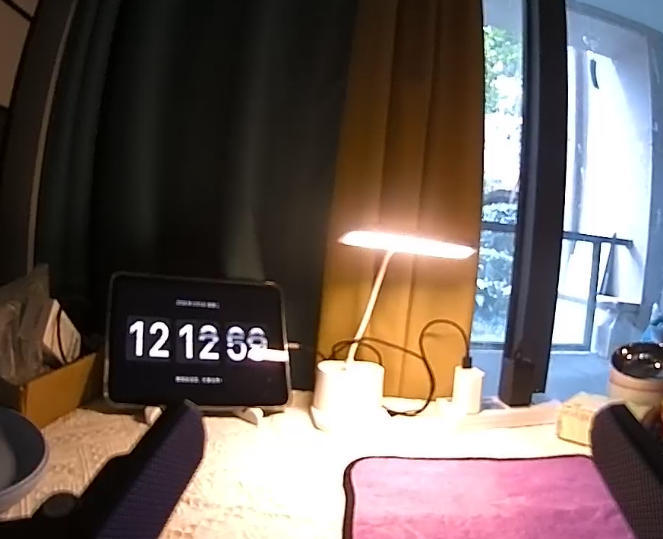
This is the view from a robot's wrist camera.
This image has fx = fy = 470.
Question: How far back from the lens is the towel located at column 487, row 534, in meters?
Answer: Roughly 0.338 m from the viewpoint.

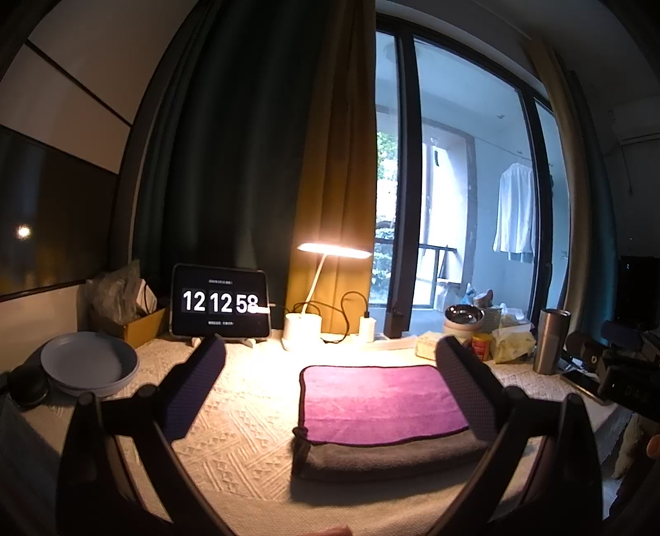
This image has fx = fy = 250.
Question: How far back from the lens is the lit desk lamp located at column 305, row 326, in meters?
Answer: Roughly 0.620 m from the viewpoint.

